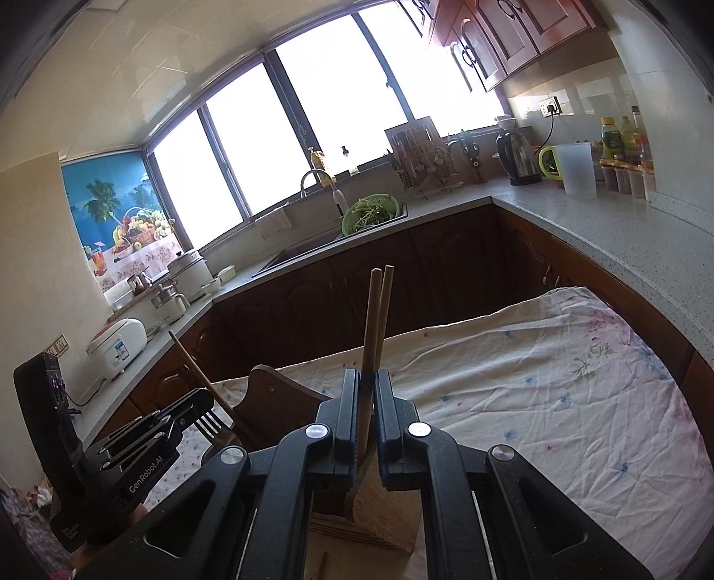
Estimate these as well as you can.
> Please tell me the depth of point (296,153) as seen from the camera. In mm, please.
1595 mm
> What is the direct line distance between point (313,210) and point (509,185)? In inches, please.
43.0 in
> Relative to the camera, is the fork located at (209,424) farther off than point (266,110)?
no
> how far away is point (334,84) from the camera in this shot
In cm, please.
133.1 cm
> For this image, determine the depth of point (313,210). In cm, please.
155.7 cm
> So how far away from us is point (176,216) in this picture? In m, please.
1.843 m
